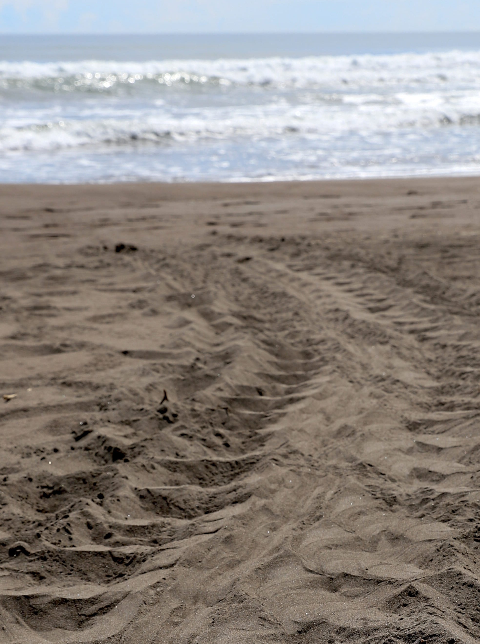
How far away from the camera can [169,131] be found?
1818cm

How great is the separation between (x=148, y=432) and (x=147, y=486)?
0.53 metres

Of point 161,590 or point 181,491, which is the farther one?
point 181,491

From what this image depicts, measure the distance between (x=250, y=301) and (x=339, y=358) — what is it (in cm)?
135

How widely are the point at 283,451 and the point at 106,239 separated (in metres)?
5.11

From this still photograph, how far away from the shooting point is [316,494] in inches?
131

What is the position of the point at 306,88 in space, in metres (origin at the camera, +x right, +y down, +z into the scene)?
(2.06, -6.98, 29.12)

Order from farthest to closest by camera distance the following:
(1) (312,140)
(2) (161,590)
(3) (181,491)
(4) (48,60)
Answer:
(4) (48,60)
(1) (312,140)
(3) (181,491)
(2) (161,590)

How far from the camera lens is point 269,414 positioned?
13.8ft

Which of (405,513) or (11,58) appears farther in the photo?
(11,58)

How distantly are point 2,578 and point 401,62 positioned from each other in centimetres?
3810

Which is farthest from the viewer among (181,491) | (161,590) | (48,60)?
(48,60)

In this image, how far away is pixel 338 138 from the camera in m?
17.8

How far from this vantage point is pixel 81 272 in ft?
23.4

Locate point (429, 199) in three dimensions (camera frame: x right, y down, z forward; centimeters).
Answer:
(210, -133, 1032)

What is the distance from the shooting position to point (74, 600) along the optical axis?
2734mm

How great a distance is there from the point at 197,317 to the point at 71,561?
118 inches

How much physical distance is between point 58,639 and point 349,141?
15.5 meters

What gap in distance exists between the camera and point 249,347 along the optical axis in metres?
5.07

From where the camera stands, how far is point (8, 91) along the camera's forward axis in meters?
27.0

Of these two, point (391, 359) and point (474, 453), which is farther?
point (391, 359)

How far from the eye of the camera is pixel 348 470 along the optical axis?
3.52m

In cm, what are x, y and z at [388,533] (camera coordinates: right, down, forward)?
(50, 70, 297)
